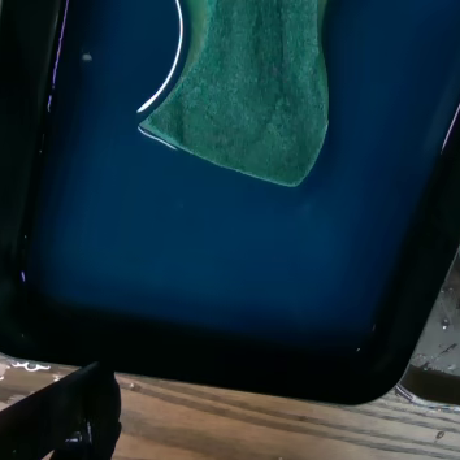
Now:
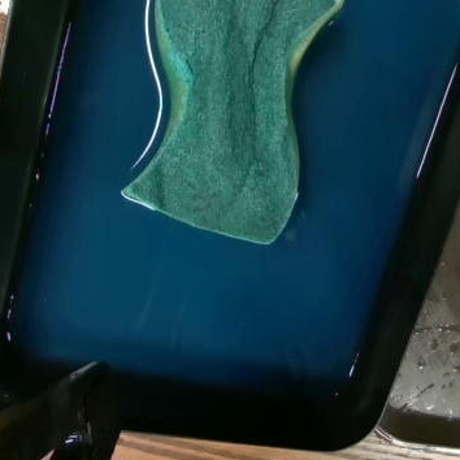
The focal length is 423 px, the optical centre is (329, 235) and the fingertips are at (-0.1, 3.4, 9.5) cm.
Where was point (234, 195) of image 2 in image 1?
[259, 132]
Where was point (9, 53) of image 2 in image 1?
out of view
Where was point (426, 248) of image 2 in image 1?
out of view
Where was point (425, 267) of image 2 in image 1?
[458, 218]
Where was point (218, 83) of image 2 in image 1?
[244, 3]
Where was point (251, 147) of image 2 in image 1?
[278, 80]
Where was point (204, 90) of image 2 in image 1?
[229, 11]
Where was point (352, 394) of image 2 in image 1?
[374, 351]
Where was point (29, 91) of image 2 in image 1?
[37, 11]
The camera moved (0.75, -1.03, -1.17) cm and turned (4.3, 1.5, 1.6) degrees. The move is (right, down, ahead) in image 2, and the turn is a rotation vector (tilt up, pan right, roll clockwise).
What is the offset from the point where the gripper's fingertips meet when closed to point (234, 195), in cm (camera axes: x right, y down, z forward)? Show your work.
In image 1: (259, 132)
Lens distortion: small
Without the rotation = (259, 132) rotated by (-4.3, -1.5, -1.6) degrees = (246, 167)
Shift in y = 167 - 195 = -28 px
Pixels from centre = 167 - 235 = -68 px
Depth = (focal length * move down - pixels from centre * move ahead) / shift = (423 * (-1.03) - (-68) * (-1.17)) / (-28) = (-435.69 - 79.56) / (-28) = -515.25 / (-28) = 18.4 cm
Right of the camera = (x - centre x) * depth / focal length = (234 - 329) * 18.4 / 423 = -4.1 cm
Down from the camera = (y - centre y) * depth / focal length = (195 - 235) * 18.4 / 423 = -1.7 cm
Offset = (right, down, depth) - fingertips = (-4.1, -1.7, 18.4) - (-0.1, 3.4, 9.5) = (-4.0, -5.1, 8.9) cm
If I closed now, would that point be between the fingertips? no
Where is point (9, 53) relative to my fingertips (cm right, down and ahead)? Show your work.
In image 1: out of view, so can't triangulate
Estimated depth ~ 14.7 cm
Right of the camera ~ -11.3 cm
Down from the camera ~ -6.4 cm
Offset = (right, down, depth) - fingertips = (-11.3, -6.4, 14.7) - (-0.1, 3.4, 9.5) = (-11.2, -9.8, 5.2) cm
If I closed now, would that point be between the fingertips? no
